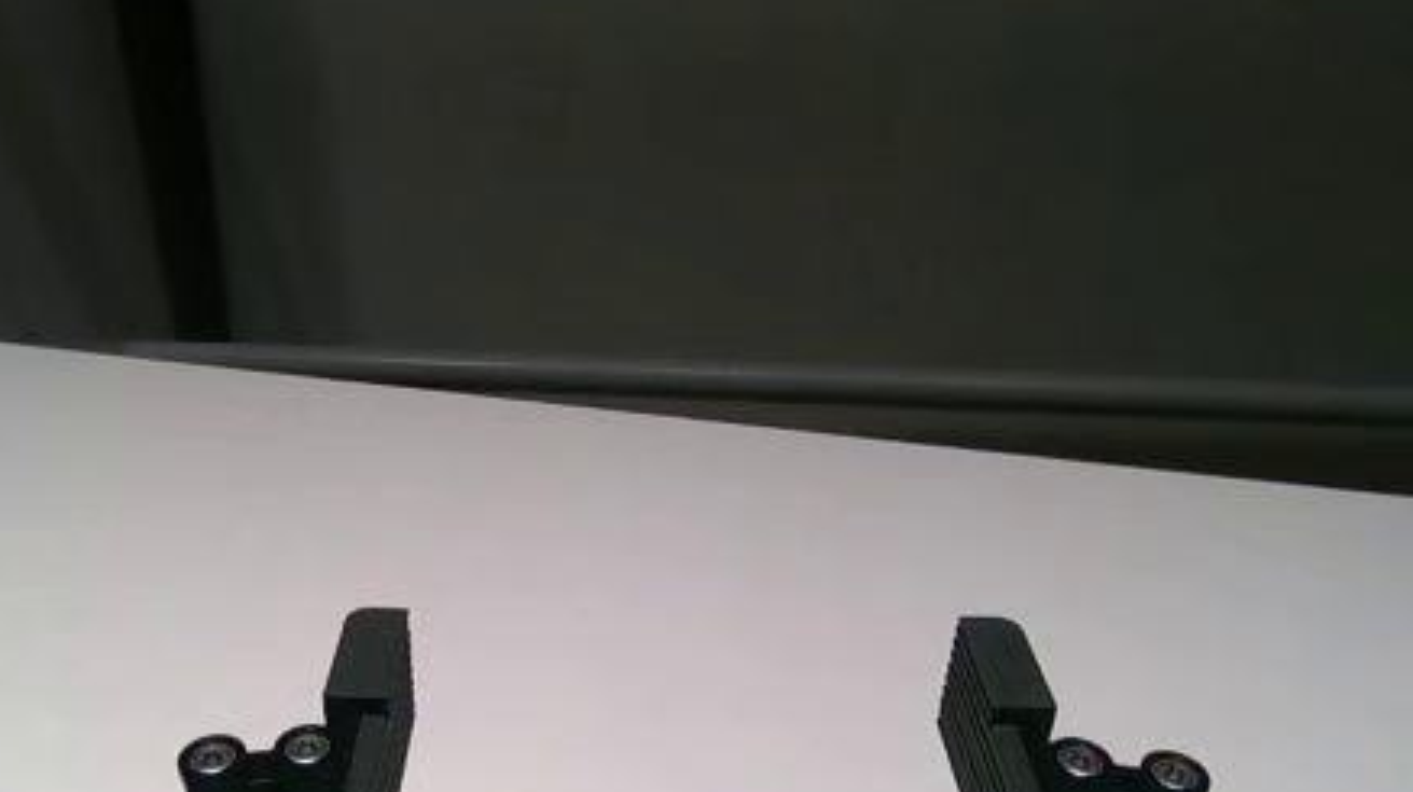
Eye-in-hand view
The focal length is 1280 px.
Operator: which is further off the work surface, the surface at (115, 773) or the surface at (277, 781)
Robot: surface at (277, 781)
